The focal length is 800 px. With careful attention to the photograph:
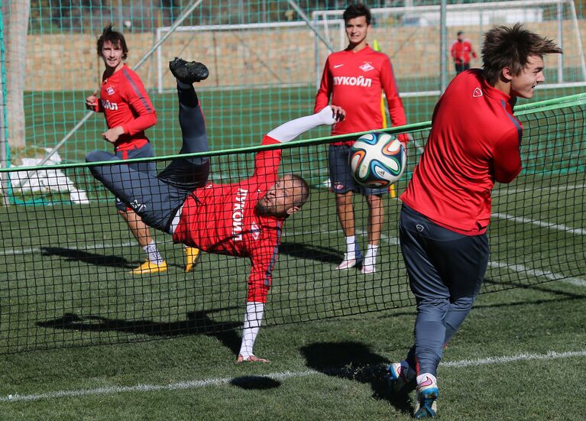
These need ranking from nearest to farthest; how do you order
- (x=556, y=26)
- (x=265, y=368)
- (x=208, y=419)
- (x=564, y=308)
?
(x=208, y=419) → (x=265, y=368) → (x=564, y=308) → (x=556, y=26)

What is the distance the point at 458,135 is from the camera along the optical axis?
401 cm

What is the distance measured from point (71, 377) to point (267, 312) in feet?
5.76

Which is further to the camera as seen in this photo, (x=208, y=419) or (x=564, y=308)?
(x=564, y=308)

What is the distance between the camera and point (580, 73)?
969 inches

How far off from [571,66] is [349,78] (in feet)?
63.5

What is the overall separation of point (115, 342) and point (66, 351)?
0.34 metres

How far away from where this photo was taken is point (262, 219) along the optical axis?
209 inches

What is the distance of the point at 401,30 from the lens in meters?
31.5

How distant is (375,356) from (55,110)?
1912cm

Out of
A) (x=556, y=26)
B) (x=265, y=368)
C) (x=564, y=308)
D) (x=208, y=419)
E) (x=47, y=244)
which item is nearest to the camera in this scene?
(x=208, y=419)

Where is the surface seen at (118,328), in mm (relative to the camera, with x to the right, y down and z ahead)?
(-1275, 866, 5887)

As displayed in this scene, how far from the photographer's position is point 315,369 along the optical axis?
511 centimetres

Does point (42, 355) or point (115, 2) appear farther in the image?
point (115, 2)

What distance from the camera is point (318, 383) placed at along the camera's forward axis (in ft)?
15.8

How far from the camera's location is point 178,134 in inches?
739

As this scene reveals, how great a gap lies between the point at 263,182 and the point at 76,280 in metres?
2.67

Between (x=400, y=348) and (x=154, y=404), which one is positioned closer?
(x=154, y=404)

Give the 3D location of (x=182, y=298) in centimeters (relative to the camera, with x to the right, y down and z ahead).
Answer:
(-92, 73, 667)

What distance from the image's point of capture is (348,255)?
25.0 feet

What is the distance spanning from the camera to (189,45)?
31.0 metres

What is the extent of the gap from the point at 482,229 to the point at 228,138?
13.7 meters

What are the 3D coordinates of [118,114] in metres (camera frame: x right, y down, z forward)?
(-1.70, -0.93, 7.84)
